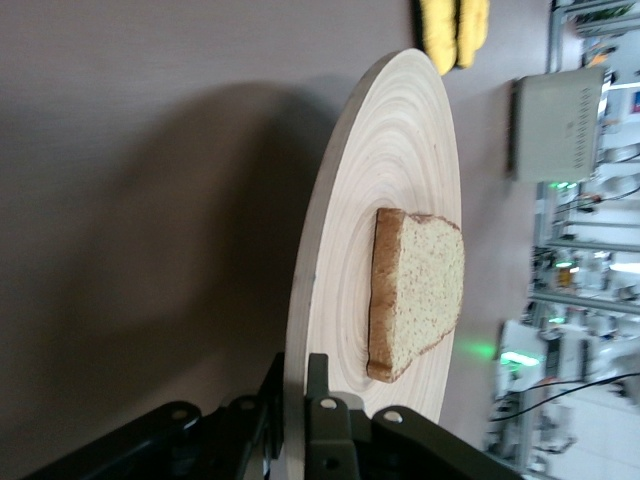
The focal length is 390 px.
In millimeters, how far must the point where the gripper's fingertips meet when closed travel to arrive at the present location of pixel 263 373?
84

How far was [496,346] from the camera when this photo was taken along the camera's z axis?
3.315ft

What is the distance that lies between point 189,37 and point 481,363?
2.860 feet

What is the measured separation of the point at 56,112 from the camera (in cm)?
13.6

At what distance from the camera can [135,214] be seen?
0.536 ft

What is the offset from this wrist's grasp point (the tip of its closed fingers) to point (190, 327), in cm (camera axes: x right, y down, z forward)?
(-5.6, -2.1, 2.8)

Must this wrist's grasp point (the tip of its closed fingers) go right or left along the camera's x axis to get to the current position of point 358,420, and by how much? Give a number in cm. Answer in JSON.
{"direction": "right", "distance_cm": 2.1}

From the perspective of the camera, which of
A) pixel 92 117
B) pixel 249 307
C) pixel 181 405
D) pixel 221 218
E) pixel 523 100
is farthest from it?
pixel 523 100

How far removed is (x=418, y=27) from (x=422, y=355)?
32.6 cm

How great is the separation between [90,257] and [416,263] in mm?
193

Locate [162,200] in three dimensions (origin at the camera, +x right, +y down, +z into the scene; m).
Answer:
(-0.072, -0.020, 0.174)

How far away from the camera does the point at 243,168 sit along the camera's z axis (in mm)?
213

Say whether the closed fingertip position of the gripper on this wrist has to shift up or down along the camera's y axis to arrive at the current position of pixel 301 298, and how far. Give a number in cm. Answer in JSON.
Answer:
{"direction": "up", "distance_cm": 4.4}

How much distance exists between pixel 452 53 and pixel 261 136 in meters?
0.332

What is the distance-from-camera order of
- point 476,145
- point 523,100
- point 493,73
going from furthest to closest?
point 523,100
point 493,73
point 476,145

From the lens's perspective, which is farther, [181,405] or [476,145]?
[476,145]

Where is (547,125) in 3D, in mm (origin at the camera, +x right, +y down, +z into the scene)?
(512, -271, 877)

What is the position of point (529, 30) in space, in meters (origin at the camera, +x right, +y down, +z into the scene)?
(0.555, -0.576, 1.033)

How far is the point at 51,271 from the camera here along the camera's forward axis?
0.456ft

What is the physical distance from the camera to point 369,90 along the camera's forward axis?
173 mm

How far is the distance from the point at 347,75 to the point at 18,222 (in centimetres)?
23.7

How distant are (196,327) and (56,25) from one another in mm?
136

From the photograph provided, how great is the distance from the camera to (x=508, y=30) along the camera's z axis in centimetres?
79.1

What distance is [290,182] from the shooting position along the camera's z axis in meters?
0.248

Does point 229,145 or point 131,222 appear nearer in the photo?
point 131,222

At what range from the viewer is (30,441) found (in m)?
0.138

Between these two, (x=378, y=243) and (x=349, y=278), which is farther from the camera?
(x=378, y=243)
